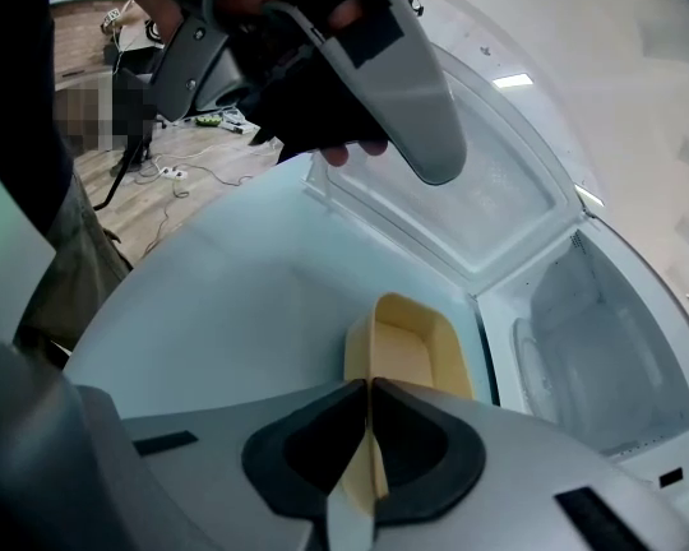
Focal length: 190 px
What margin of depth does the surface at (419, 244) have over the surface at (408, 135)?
roughly 21.5 cm
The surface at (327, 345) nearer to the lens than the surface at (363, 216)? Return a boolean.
true
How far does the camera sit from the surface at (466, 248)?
roughly 26.3 cm
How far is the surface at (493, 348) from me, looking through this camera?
roughly 22.2 cm
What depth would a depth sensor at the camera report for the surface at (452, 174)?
roughly 7.7 cm
